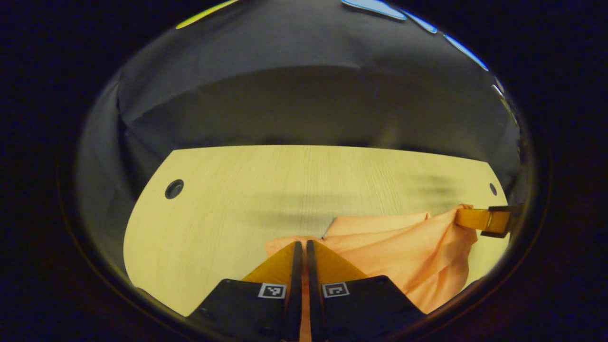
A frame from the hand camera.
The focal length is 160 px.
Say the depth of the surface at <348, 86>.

231mm.

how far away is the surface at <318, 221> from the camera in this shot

244mm.

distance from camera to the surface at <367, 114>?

278mm.

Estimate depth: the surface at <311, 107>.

279mm.

